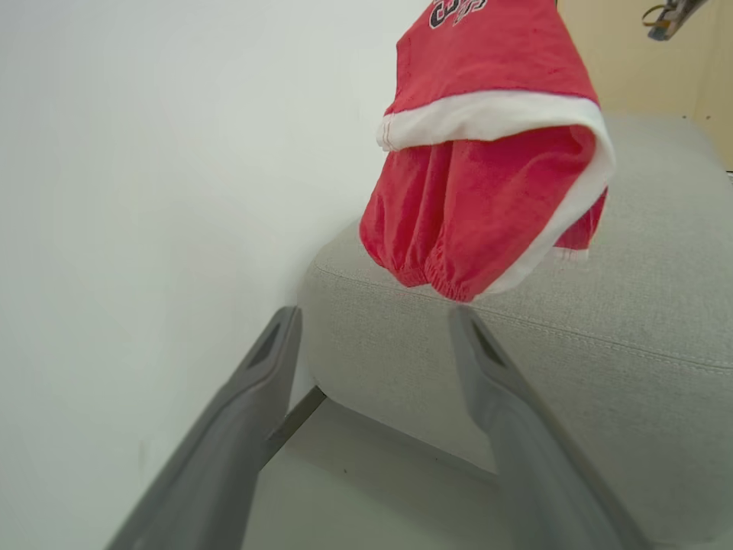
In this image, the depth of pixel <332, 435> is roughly 0.66 m.
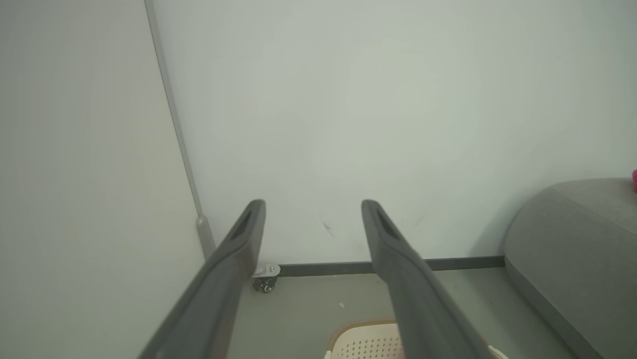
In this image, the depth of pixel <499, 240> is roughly 0.72 m.
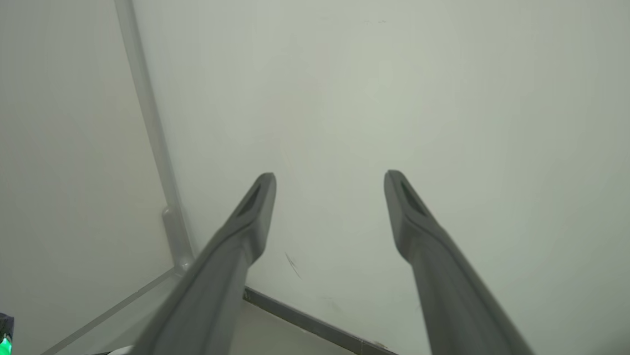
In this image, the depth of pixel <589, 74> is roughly 0.25 m.
